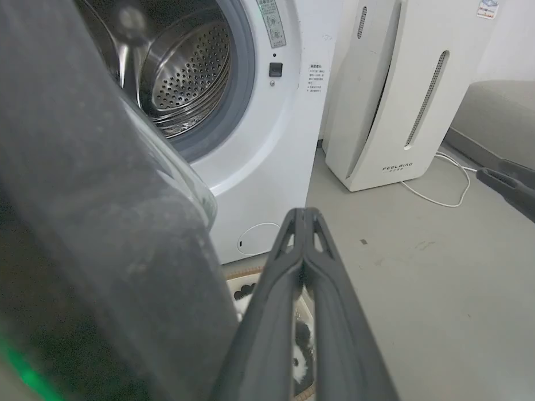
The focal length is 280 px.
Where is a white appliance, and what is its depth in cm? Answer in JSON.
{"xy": [393, 115], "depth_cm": 84.4}
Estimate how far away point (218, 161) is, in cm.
52.5
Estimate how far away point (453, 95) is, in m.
0.889
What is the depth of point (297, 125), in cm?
52.9
